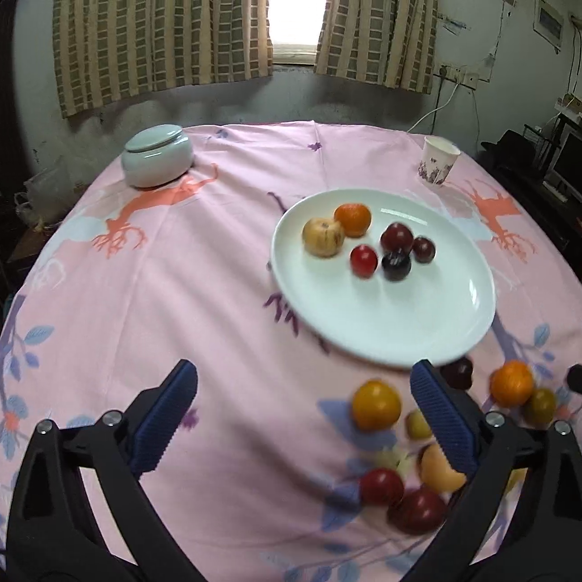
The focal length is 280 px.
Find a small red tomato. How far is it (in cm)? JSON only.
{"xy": [363, 257], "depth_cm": 27.2}
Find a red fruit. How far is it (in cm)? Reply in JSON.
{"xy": [381, 485], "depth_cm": 14.3}
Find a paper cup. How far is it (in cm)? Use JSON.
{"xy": [440, 154], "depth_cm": 39.5}
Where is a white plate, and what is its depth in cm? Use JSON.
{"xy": [435, 314], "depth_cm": 26.3}
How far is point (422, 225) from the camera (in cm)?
34.5
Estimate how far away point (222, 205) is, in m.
0.369
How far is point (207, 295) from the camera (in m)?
0.269
